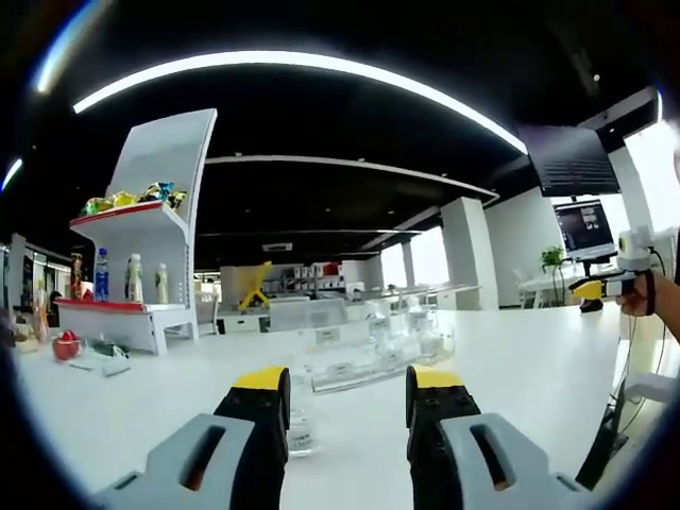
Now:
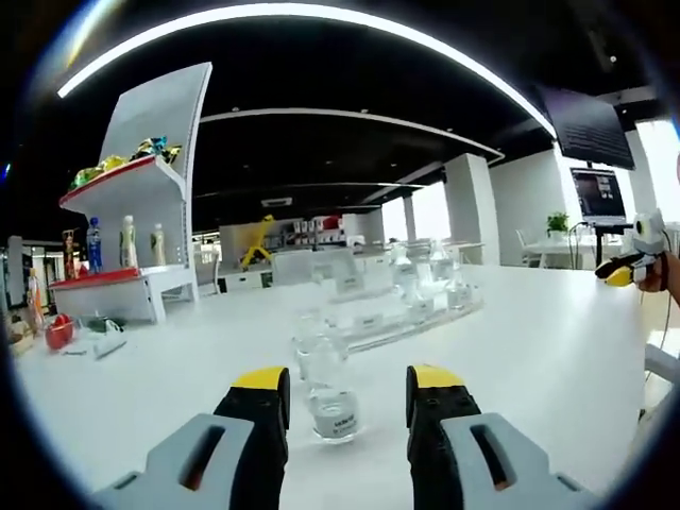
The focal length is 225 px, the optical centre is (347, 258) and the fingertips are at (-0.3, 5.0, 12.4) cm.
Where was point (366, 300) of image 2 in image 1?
[347, 348]
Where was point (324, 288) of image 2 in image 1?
[319, 333]
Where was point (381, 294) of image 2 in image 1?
[360, 344]
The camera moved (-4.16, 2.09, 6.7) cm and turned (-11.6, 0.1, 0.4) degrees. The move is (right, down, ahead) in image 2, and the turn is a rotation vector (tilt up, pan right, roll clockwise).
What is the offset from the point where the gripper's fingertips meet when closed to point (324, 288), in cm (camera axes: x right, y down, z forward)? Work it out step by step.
In image 1: (319, 333)
Lens distortion: too large to triangulate
Estimated depth ≈ 38.3 cm
Right of the camera = (x - centre x) × depth / focal length = (324 - 347) × 38.3 / 225 = -3.9 cm
Down from the camera = (y - centre y) × depth / focal length = (288 - 258) × 38.3 / 225 = 5.1 cm
From the fingertips = (right, down, depth) - fingertips = (-3.9, 5.1, 38.3) - (-0.3, 5.0, 12.4) = (-3.6, 0.1, 25.9) cm
Between the fingers? no
